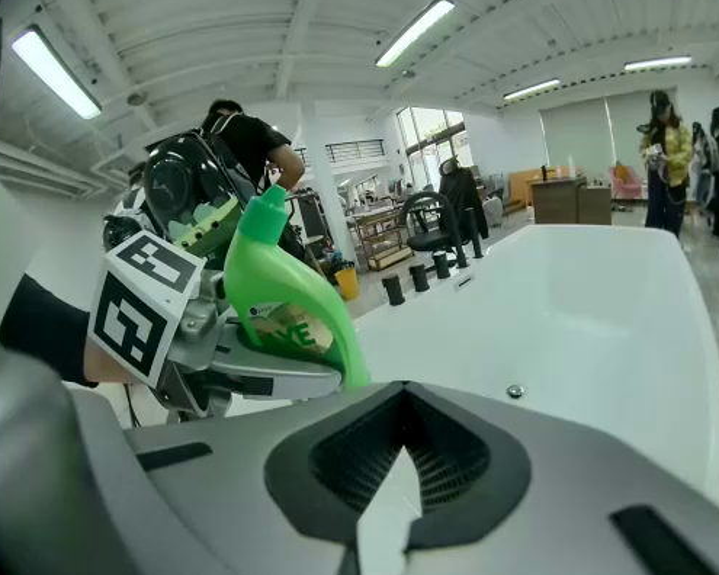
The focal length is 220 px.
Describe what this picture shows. A gripper holds a green bottle beside a white bathtub in a large, bright room with people, furniture and ceiling lights in the background.
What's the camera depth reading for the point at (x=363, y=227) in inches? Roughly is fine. 118 in
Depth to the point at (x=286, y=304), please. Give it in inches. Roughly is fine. 6 in
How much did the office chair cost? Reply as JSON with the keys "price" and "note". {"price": null, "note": "The price of the chair can't be told from the photo."}
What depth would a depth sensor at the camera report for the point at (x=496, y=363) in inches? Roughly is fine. 29 in
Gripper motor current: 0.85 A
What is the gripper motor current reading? The gripper motor current is 0.85 A.
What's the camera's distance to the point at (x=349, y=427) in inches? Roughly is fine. 3 in
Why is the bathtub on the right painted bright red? The bathtub is not red; it is white.
